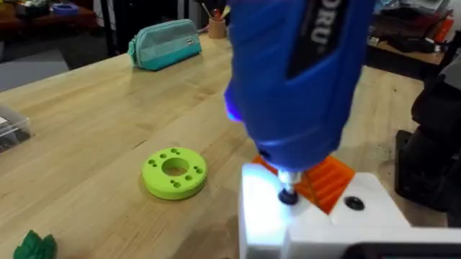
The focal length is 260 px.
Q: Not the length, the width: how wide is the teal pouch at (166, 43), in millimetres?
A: approx. 98 mm
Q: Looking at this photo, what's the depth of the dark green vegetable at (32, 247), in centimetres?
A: approx. 25.5 cm
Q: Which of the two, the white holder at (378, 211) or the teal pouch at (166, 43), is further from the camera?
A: the teal pouch
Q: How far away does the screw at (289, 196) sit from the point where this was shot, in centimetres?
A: approx. 9.6 cm
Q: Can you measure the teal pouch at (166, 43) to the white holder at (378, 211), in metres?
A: approx. 0.636 m
